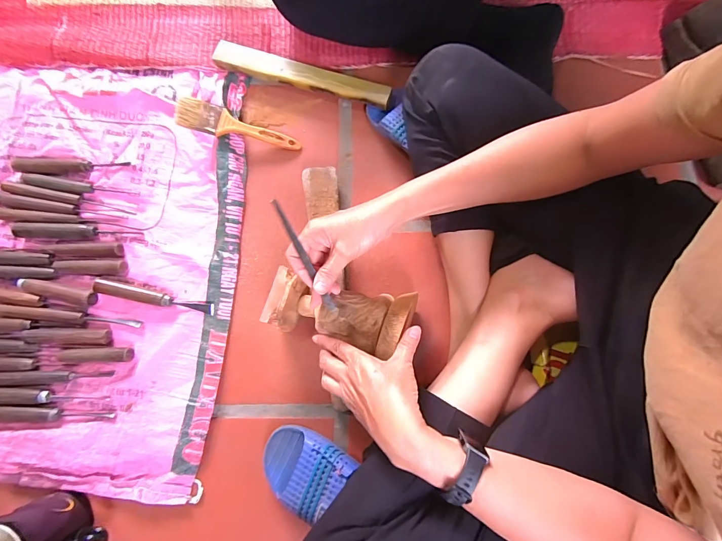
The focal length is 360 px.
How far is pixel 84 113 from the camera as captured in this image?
1.843ft

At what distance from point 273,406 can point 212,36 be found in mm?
594

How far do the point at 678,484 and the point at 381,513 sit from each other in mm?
251

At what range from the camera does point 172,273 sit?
0.52 meters

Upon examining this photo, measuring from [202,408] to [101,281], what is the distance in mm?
229

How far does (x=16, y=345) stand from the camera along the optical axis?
49.4 centimetres

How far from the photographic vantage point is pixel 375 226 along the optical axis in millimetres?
385

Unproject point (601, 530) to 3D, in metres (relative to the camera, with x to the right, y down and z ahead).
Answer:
(0.195, 0.211, 0.290)

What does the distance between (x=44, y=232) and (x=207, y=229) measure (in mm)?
235

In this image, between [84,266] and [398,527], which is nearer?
[398,527]

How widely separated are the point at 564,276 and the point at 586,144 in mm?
145

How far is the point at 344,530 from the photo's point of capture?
329 millimetres

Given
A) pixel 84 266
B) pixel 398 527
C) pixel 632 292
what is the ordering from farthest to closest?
1. pixel 84 266
2. pixel 632 292
3. pixel 398 527

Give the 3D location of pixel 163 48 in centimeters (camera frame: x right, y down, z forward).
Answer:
(-31.9, -36.0, 58.0)

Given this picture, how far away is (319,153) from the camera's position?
56.0 centimetres

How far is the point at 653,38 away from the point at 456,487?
29.08 inches

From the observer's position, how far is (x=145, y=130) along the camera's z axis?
557 millimetres

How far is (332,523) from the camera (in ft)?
1.12

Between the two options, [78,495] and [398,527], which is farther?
[78,495]

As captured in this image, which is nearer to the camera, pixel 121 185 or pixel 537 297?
pixel 537 297

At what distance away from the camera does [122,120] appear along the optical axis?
562 mm

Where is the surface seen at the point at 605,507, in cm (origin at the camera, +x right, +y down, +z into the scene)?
(20.6, 20.0, 30.2)

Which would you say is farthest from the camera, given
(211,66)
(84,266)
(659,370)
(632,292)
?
(211,66)
